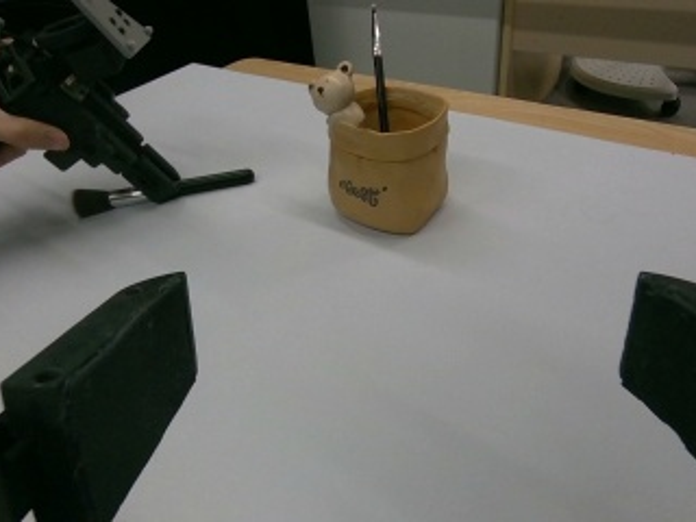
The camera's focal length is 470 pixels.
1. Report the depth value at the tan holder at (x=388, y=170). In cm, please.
Looks like 29.0 cm.
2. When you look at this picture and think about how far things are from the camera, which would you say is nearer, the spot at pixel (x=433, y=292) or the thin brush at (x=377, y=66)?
The spot at pixel (x=433, y=292), by the look of it.
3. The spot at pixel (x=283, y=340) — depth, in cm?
I'd say 26.6 cm.
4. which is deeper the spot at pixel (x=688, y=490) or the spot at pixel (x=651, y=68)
The spot at pixel (x=651, y=68).
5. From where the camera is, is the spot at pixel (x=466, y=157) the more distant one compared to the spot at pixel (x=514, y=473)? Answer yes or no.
yes
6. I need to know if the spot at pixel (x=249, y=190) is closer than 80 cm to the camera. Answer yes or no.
yes
